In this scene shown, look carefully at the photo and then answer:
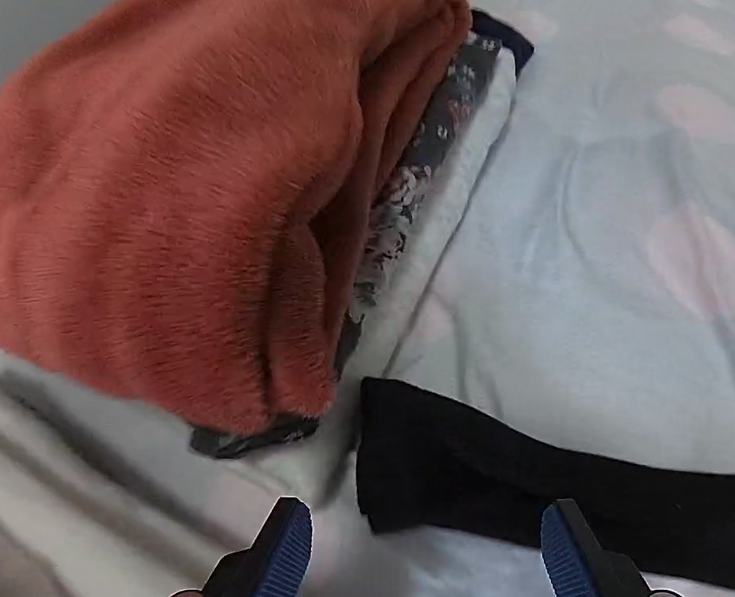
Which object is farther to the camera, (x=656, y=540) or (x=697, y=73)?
(x=697, y=73)

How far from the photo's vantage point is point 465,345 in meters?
0.268

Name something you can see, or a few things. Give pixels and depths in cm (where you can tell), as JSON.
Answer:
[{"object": "pale spotted bed sheet", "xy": [665, 239], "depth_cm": 26.3}, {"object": "orange fleece", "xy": [170, 183]}]

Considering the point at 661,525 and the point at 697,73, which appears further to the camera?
the point at 697,73

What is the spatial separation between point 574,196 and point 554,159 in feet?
0.144

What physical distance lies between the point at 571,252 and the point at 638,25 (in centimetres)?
33.0

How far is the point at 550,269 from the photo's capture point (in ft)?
0.945

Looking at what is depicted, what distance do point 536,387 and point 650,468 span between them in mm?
79

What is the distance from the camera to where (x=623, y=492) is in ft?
0.603

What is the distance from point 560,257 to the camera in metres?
0.290

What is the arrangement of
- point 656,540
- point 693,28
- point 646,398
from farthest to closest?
point 693,28
point 646,398
point 656,540

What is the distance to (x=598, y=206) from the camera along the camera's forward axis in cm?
29.9

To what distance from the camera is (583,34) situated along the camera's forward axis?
16.87 inches

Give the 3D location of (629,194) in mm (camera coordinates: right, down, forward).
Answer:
(173, -77, 294)

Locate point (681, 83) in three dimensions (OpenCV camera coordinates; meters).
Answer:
(0.260, -0.202, 0.334)

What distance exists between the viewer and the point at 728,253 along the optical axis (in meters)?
0.239

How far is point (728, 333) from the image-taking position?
0.705ft

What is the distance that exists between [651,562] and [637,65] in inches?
16.20
